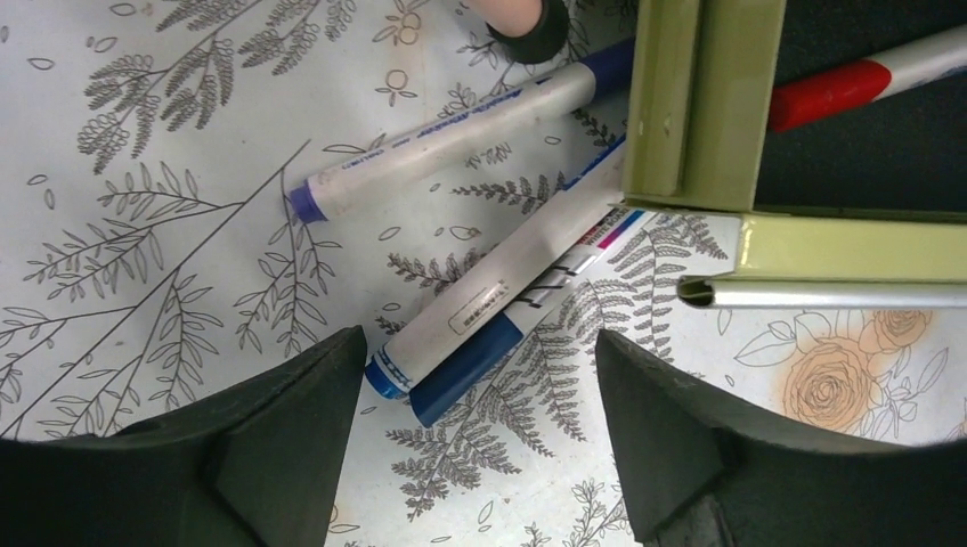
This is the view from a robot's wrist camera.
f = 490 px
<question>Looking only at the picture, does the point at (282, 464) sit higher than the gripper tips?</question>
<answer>no</answer>
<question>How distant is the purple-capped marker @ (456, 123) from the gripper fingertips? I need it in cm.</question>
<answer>approximately 6.4cm</answer>
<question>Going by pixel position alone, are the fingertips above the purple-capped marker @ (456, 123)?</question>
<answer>no</answer>
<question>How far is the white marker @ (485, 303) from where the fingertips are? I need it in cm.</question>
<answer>approximately 1.2cm</answer>
